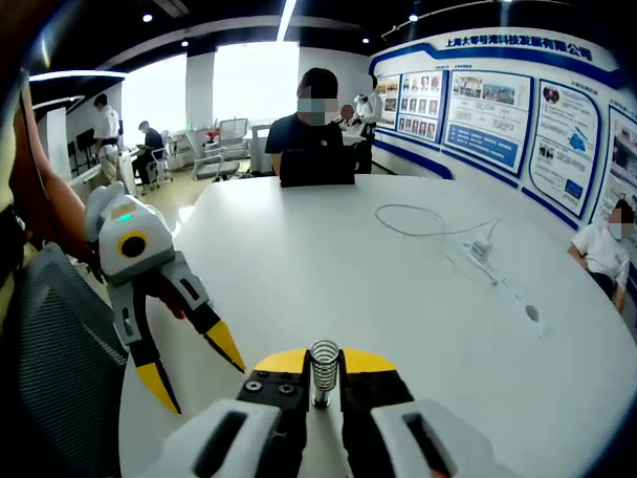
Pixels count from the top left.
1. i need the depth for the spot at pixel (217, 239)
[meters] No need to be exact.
0.38 meters from the camera.
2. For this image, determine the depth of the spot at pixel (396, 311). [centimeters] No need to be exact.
Somewhere near 25 centimeters.
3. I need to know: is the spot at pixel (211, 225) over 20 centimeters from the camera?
Yes
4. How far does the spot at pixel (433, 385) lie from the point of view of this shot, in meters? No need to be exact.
0.17 meters.
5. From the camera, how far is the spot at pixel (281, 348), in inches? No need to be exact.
8 inches.
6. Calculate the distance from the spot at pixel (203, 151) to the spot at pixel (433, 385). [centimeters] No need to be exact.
roughly 293 centimeters
